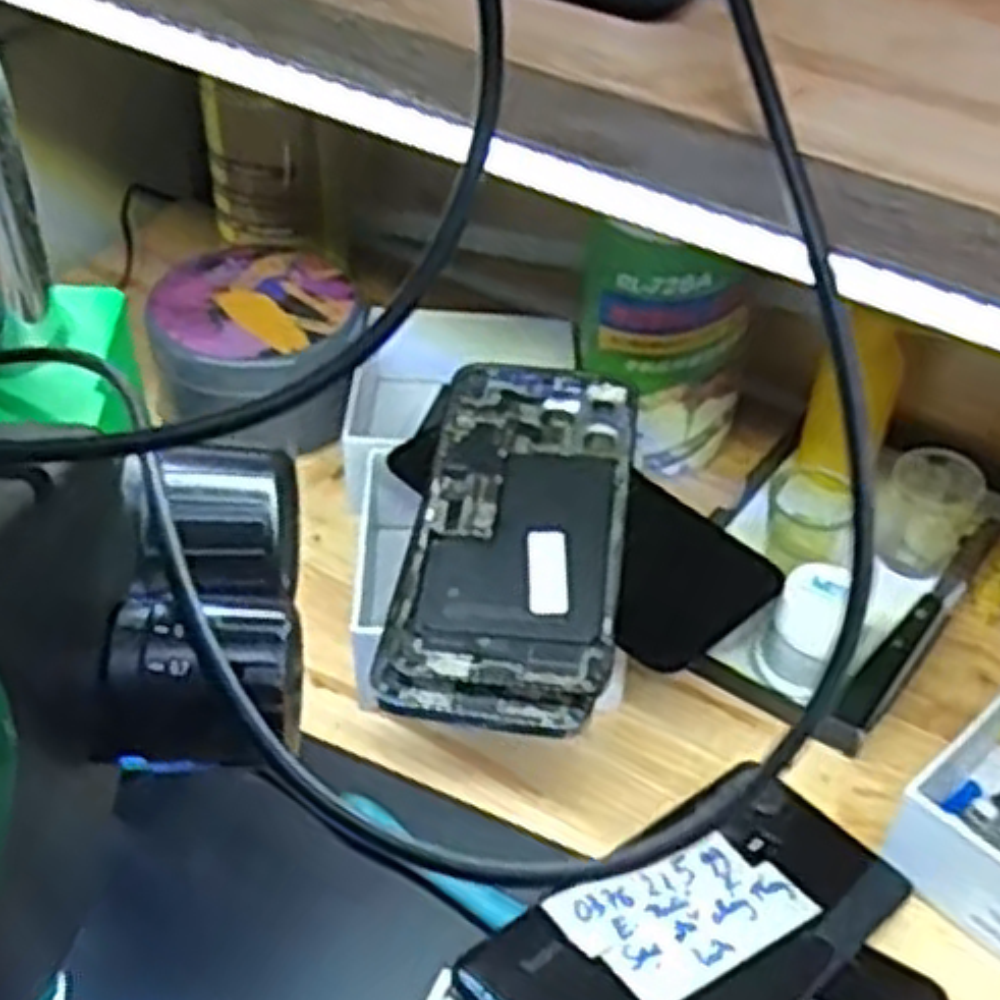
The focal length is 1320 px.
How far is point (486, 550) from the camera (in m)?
0.50
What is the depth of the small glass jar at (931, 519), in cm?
56.5
